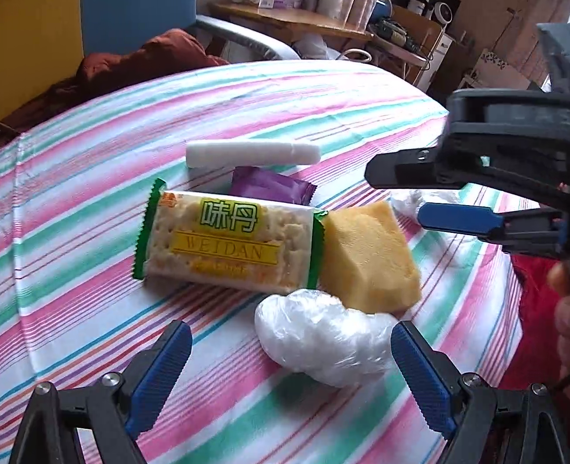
Question: what depth is point (405, 45) at
Answer: 123.2 cm.

Question: how about point (206, 437), is it farther than 7 cm from the camera
Answer: Yes.

Question: Does point (351, 129) appear deeper in the image than point (156, 219)?
Answer: Yes.

Question: Depth to point (444, 160), please.
Answer: 9.1 cm.

